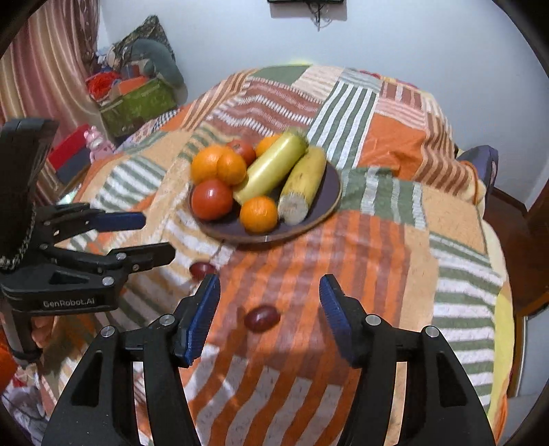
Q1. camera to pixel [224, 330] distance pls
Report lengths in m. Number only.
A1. 0.155

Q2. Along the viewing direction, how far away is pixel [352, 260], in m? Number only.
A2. 0.185

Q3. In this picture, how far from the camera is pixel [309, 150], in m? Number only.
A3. 0.246

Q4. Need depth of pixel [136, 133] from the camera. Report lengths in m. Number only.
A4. 0.847

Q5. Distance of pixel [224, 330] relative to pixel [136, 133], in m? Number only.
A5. 1.090

